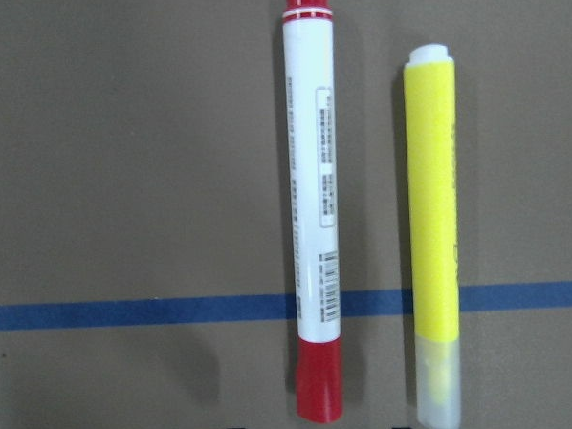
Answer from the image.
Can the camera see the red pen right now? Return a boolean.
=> true
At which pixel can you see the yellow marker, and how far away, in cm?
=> (431, 221), 14.4 cm
